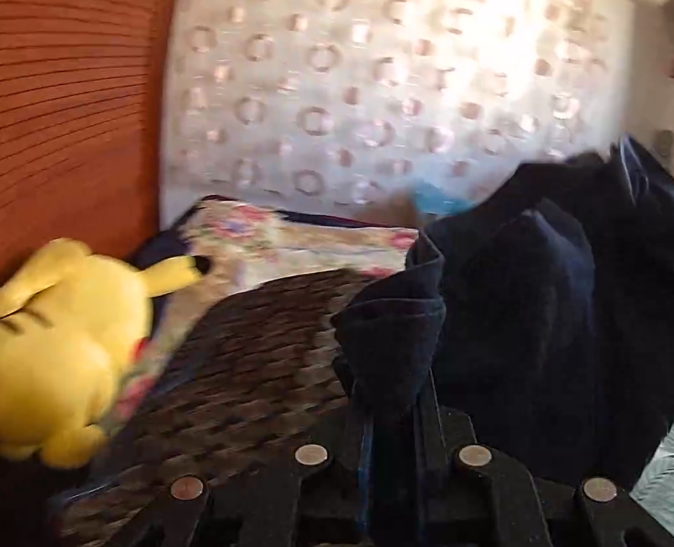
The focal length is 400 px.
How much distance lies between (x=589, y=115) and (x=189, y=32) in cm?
212.9

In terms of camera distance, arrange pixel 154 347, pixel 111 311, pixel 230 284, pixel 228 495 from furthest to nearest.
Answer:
pixel 230 284 > pixel 154 347 > pixel 111 311 > pixel 228 495

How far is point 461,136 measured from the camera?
1.895 metres

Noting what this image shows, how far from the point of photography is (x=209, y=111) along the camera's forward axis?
1.851m

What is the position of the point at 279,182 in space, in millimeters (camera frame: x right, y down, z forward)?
(-300, -459, 2018)

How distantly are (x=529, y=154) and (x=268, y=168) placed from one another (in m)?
1.362

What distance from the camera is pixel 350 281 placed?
1.134 feet

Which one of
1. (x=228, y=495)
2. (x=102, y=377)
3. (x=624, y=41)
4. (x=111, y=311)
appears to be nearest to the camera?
(x=228, y=495)

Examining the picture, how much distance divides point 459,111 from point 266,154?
0.983 meters

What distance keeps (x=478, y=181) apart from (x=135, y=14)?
1.775 m

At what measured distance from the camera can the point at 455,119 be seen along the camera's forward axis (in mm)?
1853

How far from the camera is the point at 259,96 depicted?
181.9cm

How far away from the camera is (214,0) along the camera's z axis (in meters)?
1.586

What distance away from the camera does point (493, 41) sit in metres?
1.650

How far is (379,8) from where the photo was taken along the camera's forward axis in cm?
161.2

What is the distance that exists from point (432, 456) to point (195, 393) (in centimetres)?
20.8

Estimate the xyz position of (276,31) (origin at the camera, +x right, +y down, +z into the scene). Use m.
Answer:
(-0.324, -1.143, 1.672)

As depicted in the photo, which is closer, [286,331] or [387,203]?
[286,331]

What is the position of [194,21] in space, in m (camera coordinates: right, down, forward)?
(-0.747, -1.225, 1.632)

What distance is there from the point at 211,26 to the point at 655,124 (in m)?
2.537

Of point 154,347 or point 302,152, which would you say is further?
point 302,152

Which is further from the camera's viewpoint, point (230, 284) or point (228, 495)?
point (230, 284)

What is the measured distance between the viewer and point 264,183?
79.53 inches
